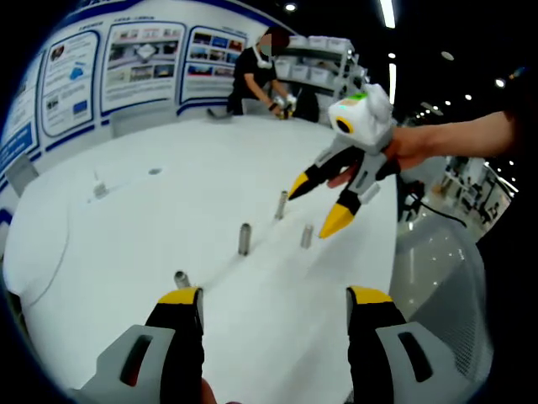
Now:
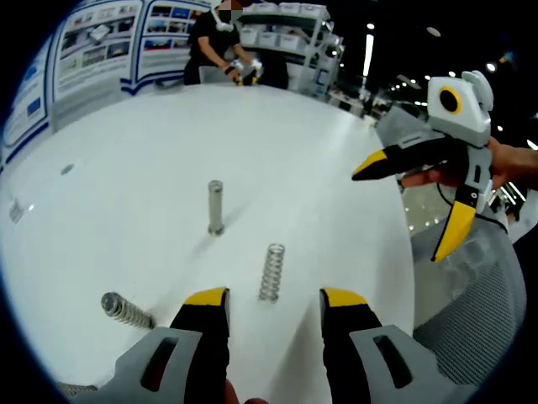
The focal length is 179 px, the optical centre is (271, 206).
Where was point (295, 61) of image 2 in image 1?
[325, 92]
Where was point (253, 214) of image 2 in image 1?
[298, 211]
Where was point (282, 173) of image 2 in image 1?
[313, 192]
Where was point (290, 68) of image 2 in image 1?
[320, 100]
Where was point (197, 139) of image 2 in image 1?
[259, 166]
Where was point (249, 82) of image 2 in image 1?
[286, 116]
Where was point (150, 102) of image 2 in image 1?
[208, 129]
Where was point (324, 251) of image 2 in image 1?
[335, 231]
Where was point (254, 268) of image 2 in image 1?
[298, 233]
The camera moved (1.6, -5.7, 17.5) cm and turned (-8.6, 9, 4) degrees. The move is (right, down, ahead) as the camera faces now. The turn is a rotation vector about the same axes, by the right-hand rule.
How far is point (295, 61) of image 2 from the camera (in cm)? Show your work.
In image 1: (325, 92)
Lens distortion: too large to triangulate
Depth ≈ 193.0 cm
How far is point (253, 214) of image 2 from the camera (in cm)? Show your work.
In image 1: (298, 211)
Lens distortion: small
Corrected for the turn = (298, 211) rotated by (8.6, -9, -4) degrees = (269, 183)
Disparity in y = 183 - 214 = -31 px
Pixels from centre = 183 - 206 = -23 px
Depth = (focal length × move down - pixels from centre × move ahead) / disparity = (179 × (-5.7) - (-23) × 17.5) / (-31) = (-1020.3 - (-402.5)) / (-31) = -617.8 / (-31) = 19.9 cm
